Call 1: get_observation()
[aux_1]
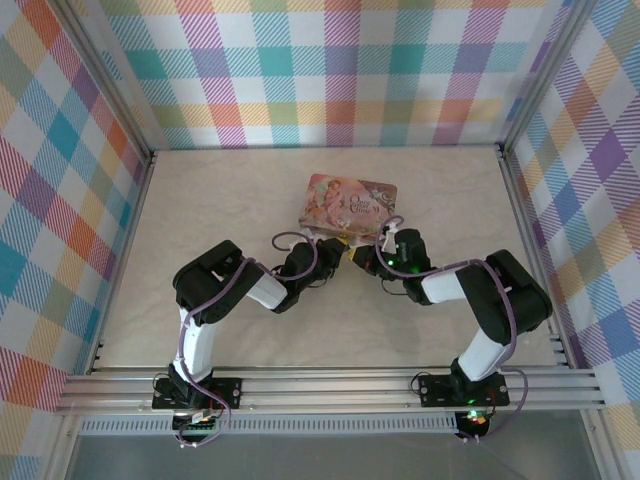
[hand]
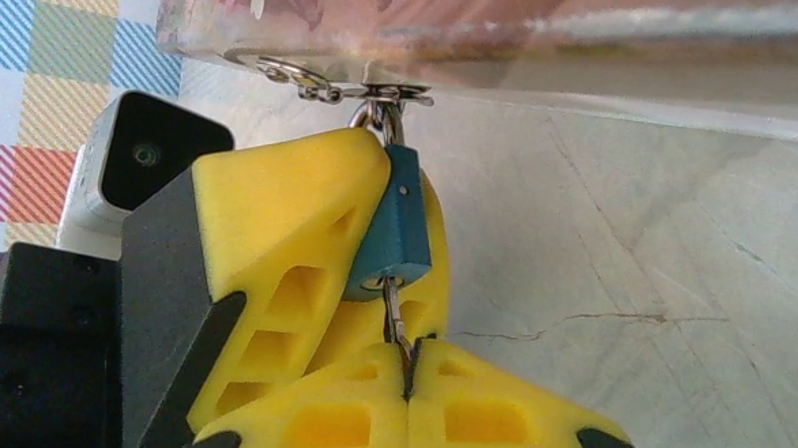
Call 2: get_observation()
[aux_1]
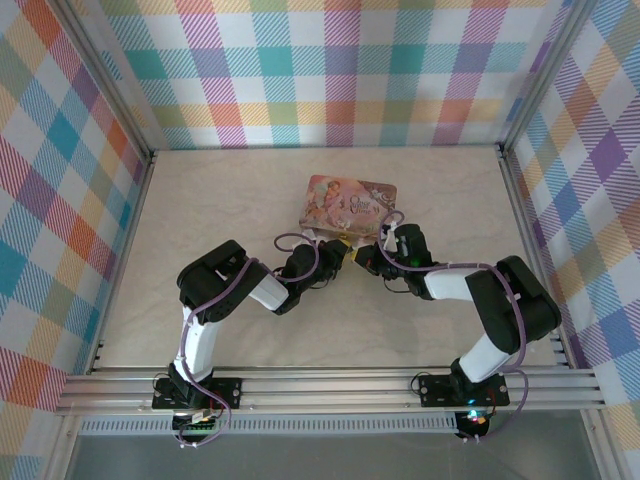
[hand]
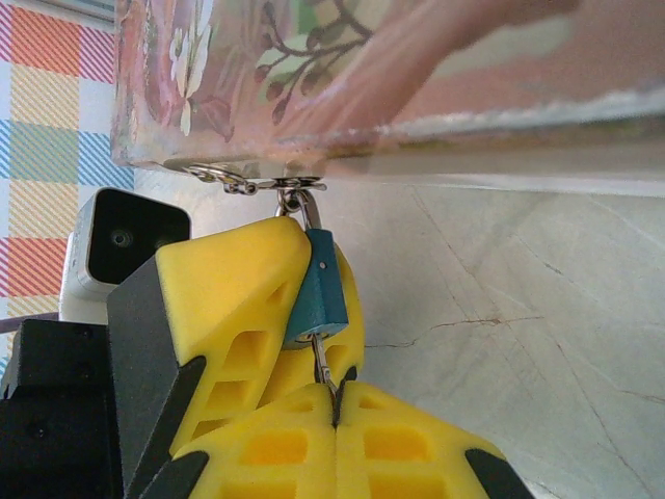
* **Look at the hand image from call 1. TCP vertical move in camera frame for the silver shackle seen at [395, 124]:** up
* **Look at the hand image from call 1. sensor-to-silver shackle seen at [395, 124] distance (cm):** 11
